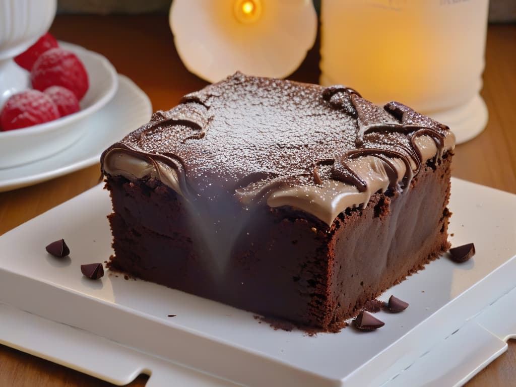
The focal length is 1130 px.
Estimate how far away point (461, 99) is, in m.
0.455
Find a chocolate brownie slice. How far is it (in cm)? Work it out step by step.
Pixel: (279, 197)
Edge pixels: (111, 197), (447, 197)
Apparent size = 447 - 111 = 336 px
Physical size: about 9.7 cm
Distance from the camera = focal length * physical size / apparent size = 1130 * 9.7 / 336 = 32.6 cm
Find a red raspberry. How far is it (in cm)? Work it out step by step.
Pixel: (60, 72)
Edge pixels: (34, 64), (87, 80)
Apparent size = sqrt((87 - 34)^2 + (80 - 64)^2) = 55 px
Physical size: about 2.2 cm
Distance from the camera = focal length * physical size / apparent size = 1130 * 2.2 / 55 = 45.2 cm
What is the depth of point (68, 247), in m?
0.348
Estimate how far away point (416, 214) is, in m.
0.336
